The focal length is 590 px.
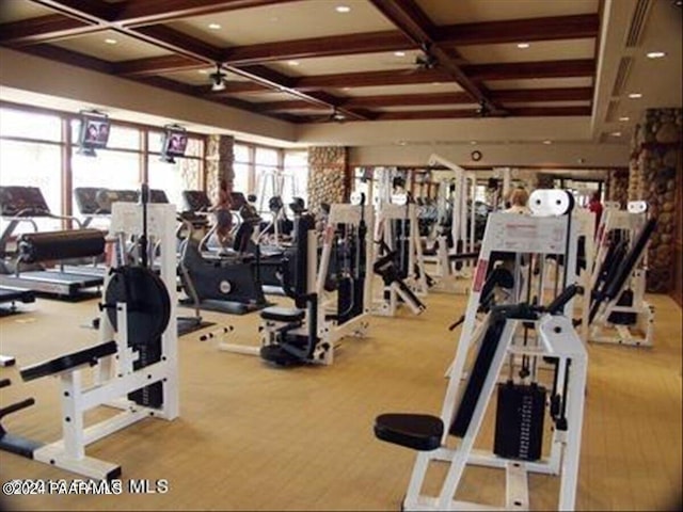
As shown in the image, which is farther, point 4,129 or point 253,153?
point 253,153

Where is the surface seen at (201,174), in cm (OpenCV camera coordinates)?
(-307, -178, 1291)

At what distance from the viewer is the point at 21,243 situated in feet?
12.2

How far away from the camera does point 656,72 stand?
20.5 feet

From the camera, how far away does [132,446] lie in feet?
10.6

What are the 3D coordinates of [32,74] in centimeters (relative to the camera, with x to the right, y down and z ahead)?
(-418, -246, 799)

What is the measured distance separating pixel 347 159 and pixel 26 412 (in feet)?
39.2

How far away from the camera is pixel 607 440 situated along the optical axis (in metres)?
3.51

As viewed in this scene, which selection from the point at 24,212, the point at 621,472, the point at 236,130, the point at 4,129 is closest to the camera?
the point at 621,472

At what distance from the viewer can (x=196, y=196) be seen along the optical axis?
10.8 m

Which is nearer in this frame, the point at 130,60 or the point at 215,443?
the point at 215,443

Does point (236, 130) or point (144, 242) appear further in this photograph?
point (236, 130)

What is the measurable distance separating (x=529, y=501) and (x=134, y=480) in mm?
1894

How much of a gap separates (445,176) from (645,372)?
389 inches

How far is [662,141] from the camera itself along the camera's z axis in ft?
25.8

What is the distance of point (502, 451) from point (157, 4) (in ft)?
17.7

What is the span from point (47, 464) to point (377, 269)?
4.29 meters

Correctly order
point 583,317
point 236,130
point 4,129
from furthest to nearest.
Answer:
point 236,130
point 4,129
point 583,317

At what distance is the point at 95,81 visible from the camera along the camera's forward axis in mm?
8984

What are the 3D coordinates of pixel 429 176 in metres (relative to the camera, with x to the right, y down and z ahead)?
(2.23, -2.01, 14.93)

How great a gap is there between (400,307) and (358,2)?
365cm

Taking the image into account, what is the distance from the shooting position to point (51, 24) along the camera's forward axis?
22.5 ft

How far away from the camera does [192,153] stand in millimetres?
12758
